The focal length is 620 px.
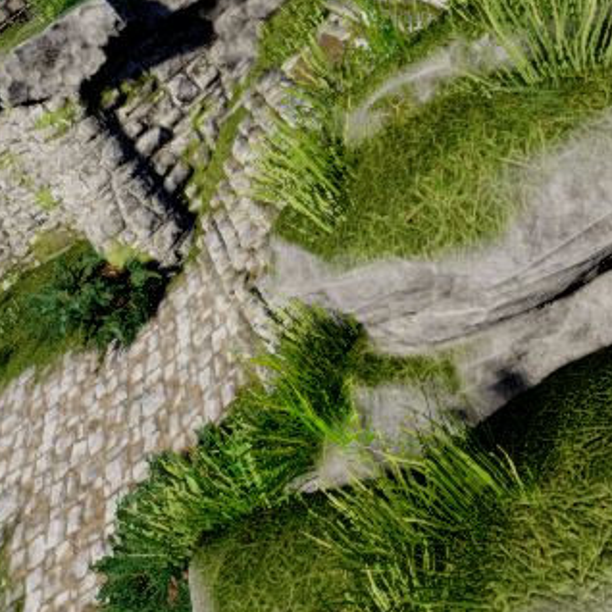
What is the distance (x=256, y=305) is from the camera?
321 inches

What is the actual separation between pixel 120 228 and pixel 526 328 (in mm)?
8370

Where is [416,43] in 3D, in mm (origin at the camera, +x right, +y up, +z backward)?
(795, 1889, -4141)

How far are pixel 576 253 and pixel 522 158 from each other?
55 centimetres

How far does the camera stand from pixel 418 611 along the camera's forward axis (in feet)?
10.3

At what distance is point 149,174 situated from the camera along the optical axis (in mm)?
10691

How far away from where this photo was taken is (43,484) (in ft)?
31.9

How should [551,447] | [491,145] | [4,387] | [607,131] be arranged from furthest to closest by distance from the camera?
[4,387], [551,447], [491,145], [607,131]

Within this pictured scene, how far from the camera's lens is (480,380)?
12.9ft

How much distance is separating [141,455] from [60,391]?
2.90m

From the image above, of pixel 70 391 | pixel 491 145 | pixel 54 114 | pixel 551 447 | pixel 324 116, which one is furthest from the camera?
pixel 70 391

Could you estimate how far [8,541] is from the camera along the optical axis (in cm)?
938

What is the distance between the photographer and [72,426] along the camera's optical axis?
10157 millimetres

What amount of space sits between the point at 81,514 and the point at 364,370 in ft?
20.5

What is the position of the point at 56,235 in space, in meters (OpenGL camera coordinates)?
(-5.96, 1.82, -15.15)

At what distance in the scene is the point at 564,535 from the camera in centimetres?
298

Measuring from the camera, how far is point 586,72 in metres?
3.08

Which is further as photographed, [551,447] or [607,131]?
[551,447]

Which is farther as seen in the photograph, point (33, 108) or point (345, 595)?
point (33, 108)

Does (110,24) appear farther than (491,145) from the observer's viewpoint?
Yes

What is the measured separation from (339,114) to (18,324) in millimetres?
11287

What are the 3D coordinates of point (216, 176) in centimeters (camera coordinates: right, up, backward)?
(-158, 241, -1097)

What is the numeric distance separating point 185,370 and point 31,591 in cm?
324
